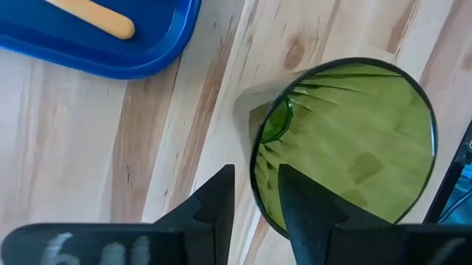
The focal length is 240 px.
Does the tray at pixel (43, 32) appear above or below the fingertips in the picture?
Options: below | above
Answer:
above
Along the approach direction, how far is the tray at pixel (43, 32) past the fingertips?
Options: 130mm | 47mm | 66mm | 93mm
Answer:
130mm
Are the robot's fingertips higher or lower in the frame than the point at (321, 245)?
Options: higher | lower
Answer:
higher
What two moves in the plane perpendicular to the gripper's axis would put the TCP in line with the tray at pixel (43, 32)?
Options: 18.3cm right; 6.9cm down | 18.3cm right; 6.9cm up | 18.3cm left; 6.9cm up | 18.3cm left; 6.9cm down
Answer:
18.3cm left; 6.9cm up
